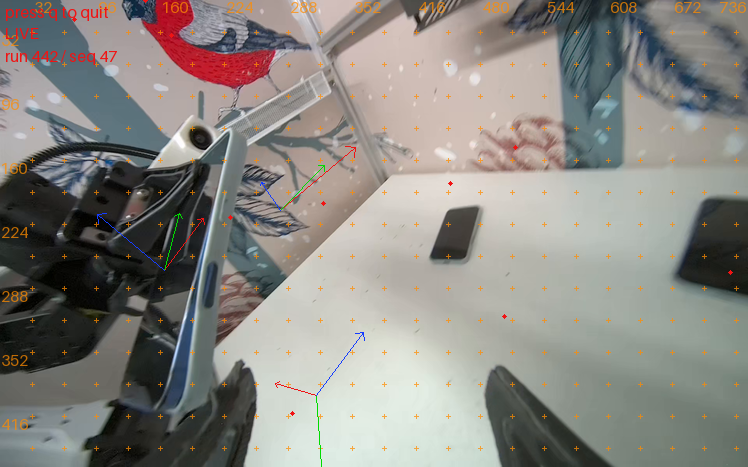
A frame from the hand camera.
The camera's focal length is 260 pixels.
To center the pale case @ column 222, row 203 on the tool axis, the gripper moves 81 mm left and 35 mm up.
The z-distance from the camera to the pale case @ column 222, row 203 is 145 mm.
